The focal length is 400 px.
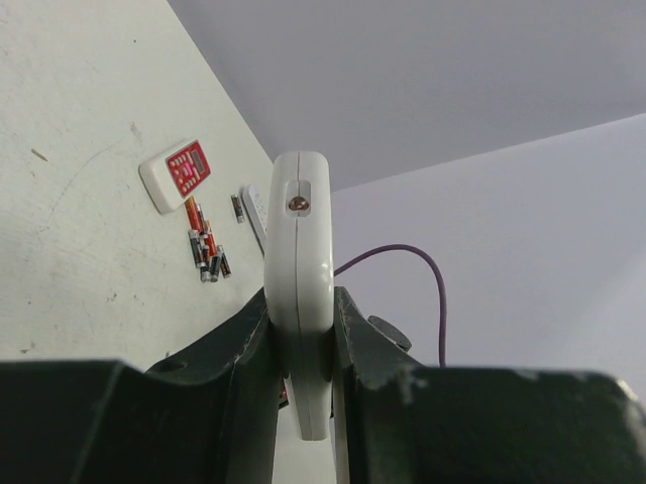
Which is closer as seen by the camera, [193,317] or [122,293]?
[122,293]

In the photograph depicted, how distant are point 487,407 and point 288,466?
605 mm

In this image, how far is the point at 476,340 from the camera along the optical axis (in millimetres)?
829

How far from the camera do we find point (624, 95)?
2.752 feet

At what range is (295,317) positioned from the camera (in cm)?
9.9

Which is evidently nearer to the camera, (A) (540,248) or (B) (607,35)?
(B) (607,35)

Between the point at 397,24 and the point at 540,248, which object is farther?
the point at 540,248

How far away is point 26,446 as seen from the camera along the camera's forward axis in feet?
0.107

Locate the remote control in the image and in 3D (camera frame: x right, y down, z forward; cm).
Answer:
(300, 227), at (-0.5, -0.5, 10.0)

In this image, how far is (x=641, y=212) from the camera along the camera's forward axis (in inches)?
32.98

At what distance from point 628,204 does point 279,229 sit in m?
1.014

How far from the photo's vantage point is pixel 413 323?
0.878m

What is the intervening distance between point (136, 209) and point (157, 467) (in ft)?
1.171

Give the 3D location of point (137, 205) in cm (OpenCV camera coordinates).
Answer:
(-16.9, -3.8, 36.4)

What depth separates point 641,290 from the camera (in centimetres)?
78.4

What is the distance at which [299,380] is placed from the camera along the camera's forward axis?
122 mm

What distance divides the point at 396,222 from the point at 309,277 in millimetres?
911

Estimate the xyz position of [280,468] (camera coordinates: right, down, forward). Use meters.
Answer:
(-0.055, 0.298, 0.529)
